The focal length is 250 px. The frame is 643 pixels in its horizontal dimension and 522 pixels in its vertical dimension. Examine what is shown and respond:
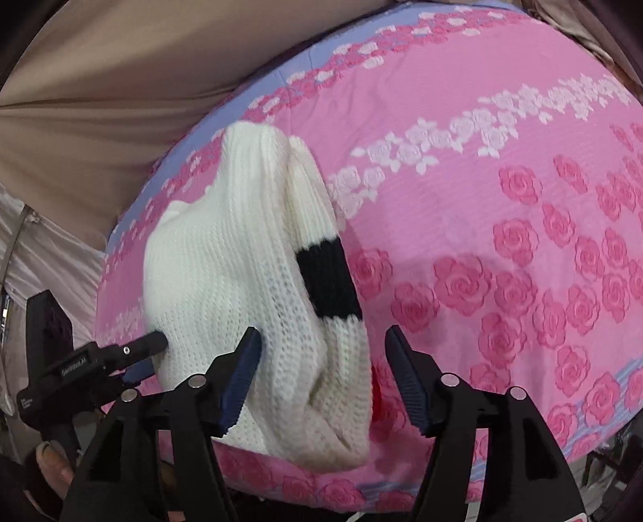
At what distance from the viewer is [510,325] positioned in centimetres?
12.6

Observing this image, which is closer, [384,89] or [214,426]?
[214,426]

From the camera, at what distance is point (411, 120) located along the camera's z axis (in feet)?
0.71

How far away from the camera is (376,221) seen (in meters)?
0.20

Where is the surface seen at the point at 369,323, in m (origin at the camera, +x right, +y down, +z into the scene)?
(0.033, 0.038, 0.174)

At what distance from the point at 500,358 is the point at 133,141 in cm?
89.8

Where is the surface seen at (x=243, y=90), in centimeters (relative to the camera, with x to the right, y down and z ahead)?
(-19.5, -43.8, 46.6)

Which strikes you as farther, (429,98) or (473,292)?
(429,98)

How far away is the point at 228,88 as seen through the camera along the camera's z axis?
0.50 metres

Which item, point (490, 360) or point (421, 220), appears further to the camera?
point (421, 220)

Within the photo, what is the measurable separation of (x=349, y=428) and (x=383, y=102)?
318 millimetres

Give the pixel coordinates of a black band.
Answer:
[328,276]

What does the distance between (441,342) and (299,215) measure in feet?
0.40

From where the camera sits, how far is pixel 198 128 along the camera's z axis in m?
0.52

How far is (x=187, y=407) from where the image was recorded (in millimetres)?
61

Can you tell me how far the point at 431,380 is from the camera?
0.254 ft

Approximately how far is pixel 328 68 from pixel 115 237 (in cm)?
85.0

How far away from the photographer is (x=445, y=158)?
0.621ft
